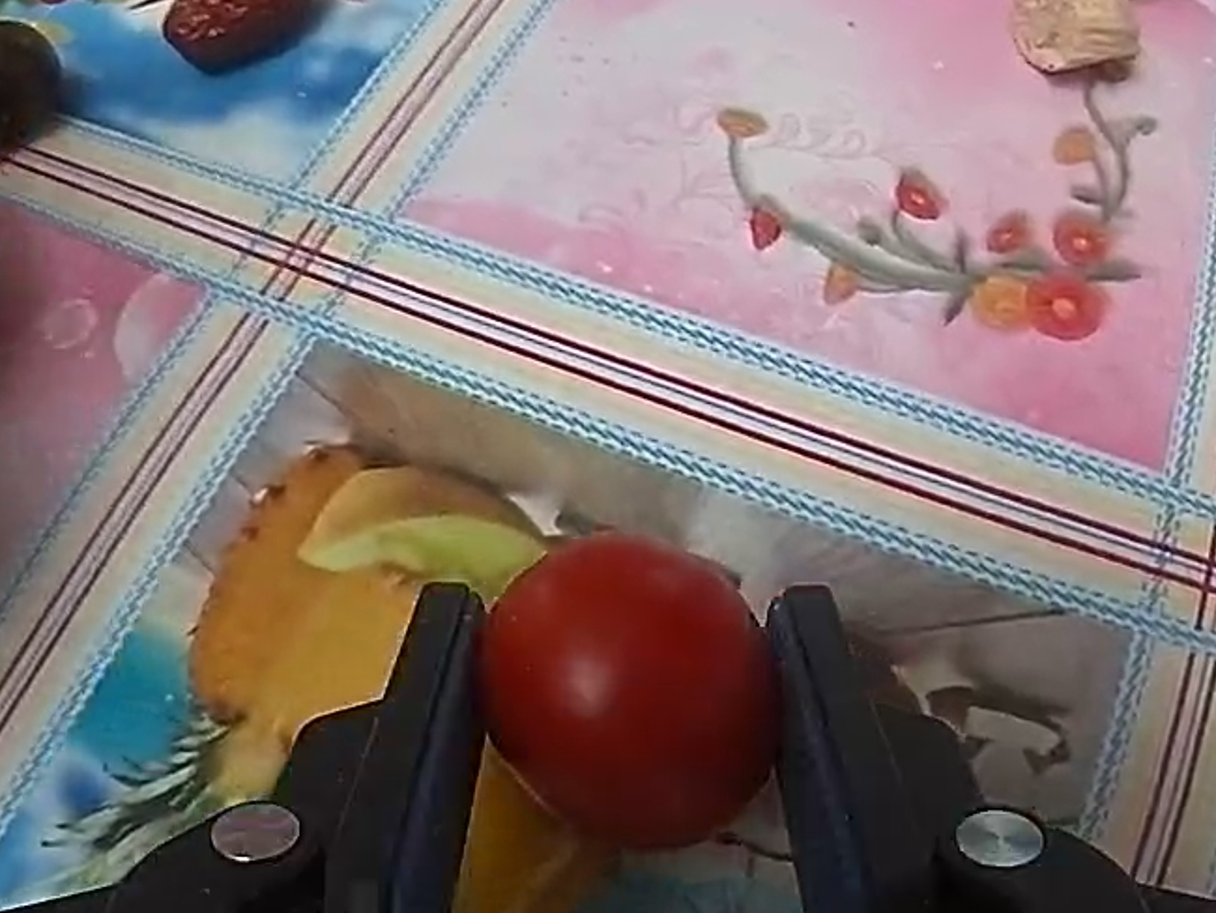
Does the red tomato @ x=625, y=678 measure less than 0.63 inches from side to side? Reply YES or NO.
NO.
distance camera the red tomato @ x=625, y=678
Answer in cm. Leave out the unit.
10.0
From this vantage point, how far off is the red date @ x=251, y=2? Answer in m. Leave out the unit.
0.197
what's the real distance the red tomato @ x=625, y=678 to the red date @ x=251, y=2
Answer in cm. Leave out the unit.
14.8
